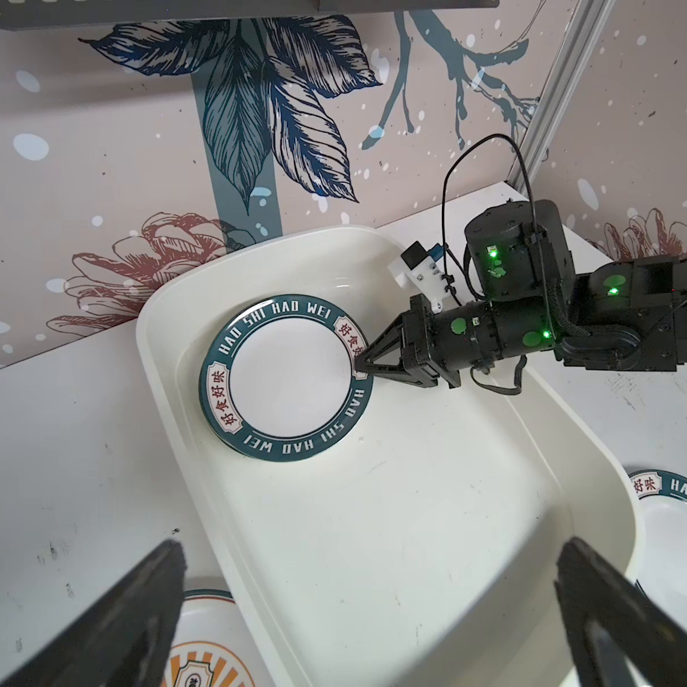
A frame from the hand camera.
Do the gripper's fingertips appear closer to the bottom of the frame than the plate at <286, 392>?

Yes.

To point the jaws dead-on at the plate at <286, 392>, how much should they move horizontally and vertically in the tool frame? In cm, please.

Go 9.3 centimetres to the left and 16.0 centimetres down.

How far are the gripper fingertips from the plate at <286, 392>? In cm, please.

Around 35.0 centimetres, I'd say.

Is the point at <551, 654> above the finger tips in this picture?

No.

